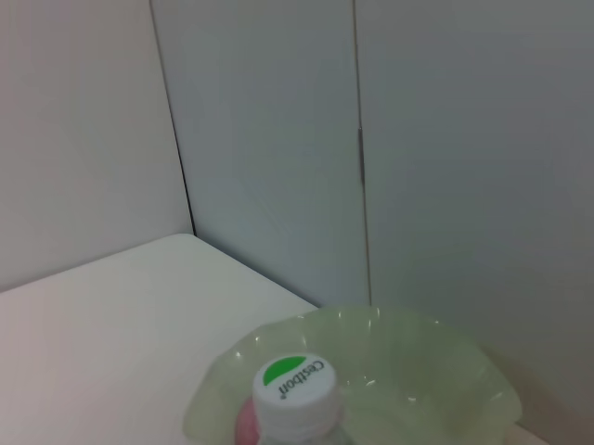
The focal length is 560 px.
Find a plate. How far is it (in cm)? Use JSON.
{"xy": [418, 371], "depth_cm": 43.8}
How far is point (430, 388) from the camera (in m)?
0.43
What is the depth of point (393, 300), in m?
0.48
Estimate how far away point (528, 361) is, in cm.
38.6
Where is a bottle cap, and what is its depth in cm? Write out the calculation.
Location: (295, 389)
Opposite edges: (253, 404), (340, 396)
Apparent span = √((340 - 253)² + (404 - 396)²) = 87 px
Real span ≈ 3.2 cm
Depth = focal length × real span / apparent span = 560 × 3.2 / 87 = 20.6 cm
